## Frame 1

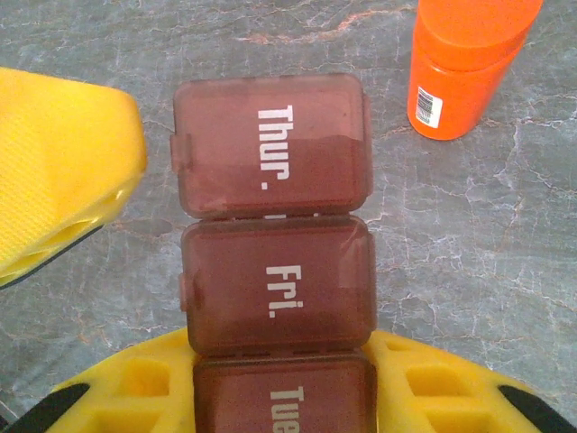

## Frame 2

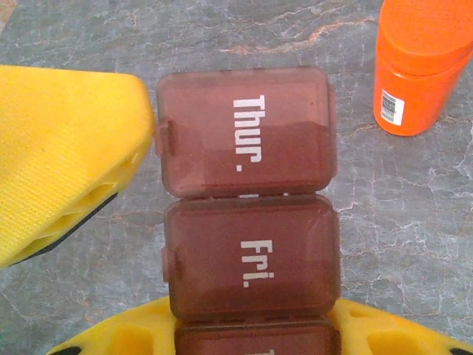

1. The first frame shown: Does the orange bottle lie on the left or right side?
right
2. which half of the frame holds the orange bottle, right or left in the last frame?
right
